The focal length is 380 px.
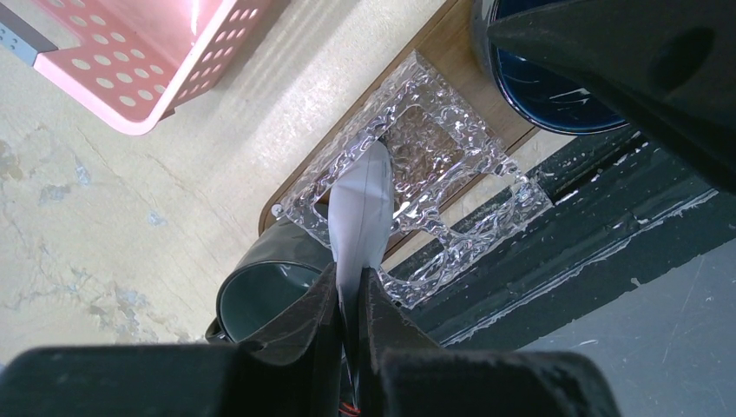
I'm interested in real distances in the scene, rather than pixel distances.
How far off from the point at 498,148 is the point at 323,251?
11.2 centimetres

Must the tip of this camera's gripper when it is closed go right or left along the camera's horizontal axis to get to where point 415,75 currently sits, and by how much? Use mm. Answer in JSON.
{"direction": "right", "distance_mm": 26}

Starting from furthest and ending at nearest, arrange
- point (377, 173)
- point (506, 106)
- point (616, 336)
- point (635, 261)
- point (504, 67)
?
1. point (616, 336)
2. point (635, 261)
3. point (506, 106)
4. point (377, 173)
5. point (504, 67)

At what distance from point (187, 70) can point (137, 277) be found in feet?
0.882

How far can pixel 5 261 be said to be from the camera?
1.249 feet

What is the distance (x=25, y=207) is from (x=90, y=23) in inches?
8.53

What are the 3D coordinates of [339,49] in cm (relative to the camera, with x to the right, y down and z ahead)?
(-2.3, -11.2, 26.0)

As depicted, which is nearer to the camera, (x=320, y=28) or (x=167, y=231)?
(x=320, y=28)

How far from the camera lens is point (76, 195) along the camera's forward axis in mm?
336

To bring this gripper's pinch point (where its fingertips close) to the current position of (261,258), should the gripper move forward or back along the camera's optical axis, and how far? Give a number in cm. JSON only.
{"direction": "forward", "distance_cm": 6.2}

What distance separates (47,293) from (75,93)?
1.009ft

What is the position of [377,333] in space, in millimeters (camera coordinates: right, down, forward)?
(1, 26, 80)

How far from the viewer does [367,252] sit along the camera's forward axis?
0.486 feet

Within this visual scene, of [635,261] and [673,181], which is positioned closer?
[673,181]

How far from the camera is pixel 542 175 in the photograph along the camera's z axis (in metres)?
0.291

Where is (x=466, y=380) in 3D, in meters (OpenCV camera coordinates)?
(0.008, 0.014, 0.032)

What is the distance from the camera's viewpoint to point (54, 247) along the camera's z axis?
1.201 feet

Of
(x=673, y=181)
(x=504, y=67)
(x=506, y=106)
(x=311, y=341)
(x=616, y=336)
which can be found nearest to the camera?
(x=311, y=341)

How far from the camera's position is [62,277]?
0.384 meters

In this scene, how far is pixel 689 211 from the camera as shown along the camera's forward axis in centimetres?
28.2

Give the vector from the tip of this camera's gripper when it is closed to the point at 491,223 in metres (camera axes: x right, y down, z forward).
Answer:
(0.069, -0.017, 0.046)

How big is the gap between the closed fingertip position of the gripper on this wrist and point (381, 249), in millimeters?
17

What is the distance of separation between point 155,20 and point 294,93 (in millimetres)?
106

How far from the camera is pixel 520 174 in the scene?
0.178 m

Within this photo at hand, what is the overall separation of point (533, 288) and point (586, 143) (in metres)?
0.131

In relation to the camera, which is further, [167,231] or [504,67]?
[167,231]

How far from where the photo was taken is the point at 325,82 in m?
0.271
